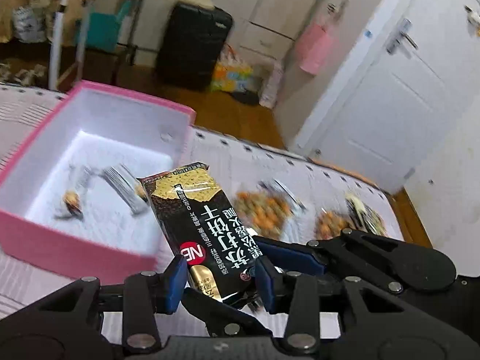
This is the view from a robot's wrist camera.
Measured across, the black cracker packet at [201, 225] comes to 5.3 cm.
